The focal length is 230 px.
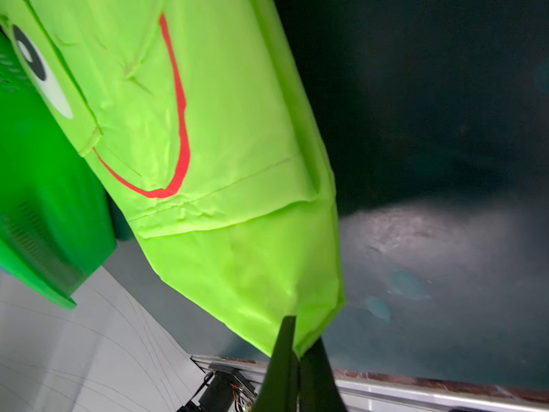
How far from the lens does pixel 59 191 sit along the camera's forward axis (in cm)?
25.0

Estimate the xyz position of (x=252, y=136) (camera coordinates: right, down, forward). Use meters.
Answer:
(-0.007, -0.021, 0.076)

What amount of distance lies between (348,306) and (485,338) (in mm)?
66

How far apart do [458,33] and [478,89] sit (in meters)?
0.015

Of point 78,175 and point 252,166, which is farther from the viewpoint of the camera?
point 78,175

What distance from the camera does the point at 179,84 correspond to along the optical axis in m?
0.082

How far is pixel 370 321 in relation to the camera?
0.140 metres

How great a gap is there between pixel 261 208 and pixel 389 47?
0.062 m

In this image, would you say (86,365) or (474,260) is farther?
(86,365)

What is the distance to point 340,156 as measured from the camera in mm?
95

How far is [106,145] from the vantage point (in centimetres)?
14.1

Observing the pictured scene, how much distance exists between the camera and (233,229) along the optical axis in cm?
9.8

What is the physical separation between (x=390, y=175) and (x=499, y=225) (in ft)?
0.124

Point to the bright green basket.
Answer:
(7, 160)

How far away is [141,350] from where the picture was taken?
2.384 ft

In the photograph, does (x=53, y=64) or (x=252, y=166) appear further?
(x=53, y=64)

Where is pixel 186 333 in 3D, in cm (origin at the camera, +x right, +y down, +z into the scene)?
(-19.4, 26.5, 53.0)

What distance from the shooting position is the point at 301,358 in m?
0.078
